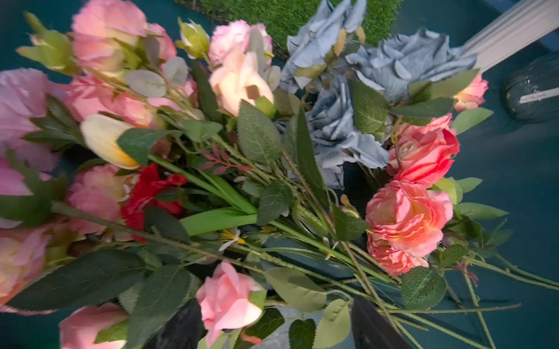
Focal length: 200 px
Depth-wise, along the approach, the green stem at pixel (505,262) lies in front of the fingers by 16.6 cm.
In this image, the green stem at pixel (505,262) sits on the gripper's right.
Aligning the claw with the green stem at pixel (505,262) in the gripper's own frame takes 36.6 cm to the right and 14.7 cm down.
